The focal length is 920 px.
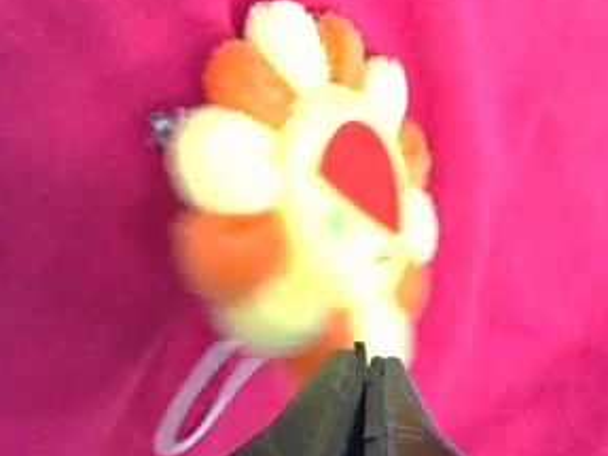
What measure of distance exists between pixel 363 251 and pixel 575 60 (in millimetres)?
93

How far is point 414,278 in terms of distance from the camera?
175 mm

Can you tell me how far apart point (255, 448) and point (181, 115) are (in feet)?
0.24

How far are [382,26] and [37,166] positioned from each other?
0.07 meters

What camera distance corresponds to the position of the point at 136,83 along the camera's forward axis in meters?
0.15

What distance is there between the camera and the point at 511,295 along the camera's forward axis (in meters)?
0.23

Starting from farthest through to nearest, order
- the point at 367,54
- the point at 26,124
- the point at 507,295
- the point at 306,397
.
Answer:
the point at 507,295, the point at 367,54, the point at 26,124, the point at 306,397

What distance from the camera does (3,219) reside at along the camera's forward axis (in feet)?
0.49

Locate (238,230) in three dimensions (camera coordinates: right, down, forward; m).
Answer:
(-0.010, 0.000, 0.151)

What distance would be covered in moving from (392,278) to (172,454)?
5.7 centimetres

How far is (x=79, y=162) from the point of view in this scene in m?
0.15

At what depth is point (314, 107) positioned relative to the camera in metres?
0.15

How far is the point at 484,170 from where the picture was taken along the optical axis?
206 millimetres

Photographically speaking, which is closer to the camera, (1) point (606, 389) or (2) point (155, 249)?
(2) point (155, 249)

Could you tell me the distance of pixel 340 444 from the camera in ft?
0.34

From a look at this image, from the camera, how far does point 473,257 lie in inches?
8.34

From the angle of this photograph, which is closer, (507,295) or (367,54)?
(367,54)

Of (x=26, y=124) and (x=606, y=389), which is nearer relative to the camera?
(x=26, y=124)

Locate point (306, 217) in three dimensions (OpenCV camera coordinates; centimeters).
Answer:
(0.1, -0.2, 15.1)

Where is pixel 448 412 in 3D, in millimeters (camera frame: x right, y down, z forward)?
(36, 46, 225)

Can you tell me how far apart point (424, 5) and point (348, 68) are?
29 mm

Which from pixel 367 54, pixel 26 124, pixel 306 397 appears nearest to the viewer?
pixel 306 397
